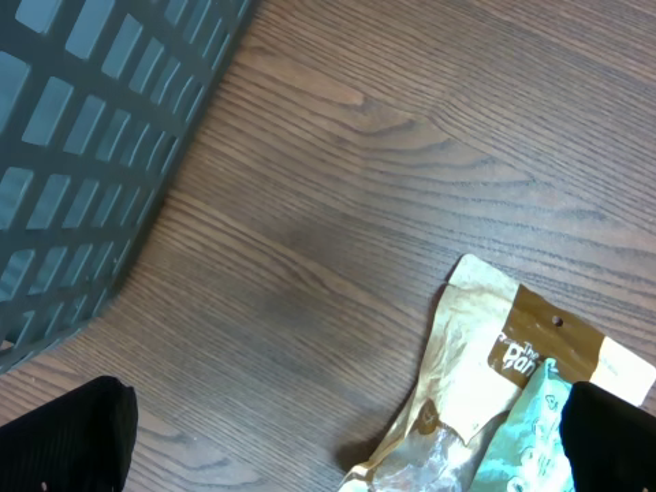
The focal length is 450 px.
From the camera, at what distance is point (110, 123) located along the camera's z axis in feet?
0.700

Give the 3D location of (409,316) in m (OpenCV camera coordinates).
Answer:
(0.058, 0.050, 0.316)

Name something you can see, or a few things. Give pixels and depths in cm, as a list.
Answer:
- snack bags (513, 395): 28.2 cm

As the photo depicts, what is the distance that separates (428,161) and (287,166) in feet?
0.331

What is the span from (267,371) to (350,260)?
4.06 inches

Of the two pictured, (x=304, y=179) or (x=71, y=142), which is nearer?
(x=71, y=142)

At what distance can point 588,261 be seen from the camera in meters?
0.301

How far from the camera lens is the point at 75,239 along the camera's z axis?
0.768 ft

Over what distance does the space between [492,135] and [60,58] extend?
0.843 feet

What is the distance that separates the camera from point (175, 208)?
335 millimetres

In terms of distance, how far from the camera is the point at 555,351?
29.6cm

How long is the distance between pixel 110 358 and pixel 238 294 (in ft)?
0.376

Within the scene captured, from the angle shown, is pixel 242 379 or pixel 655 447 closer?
pixel 655 447

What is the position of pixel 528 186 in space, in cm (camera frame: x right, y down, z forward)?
(14.0, -4.2, 30.5)

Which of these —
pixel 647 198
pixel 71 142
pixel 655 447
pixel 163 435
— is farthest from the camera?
pixel 163 435

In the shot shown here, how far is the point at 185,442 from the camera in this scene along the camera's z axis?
340 mm

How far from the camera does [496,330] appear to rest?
0.304m

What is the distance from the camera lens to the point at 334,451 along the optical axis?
1.067 ft
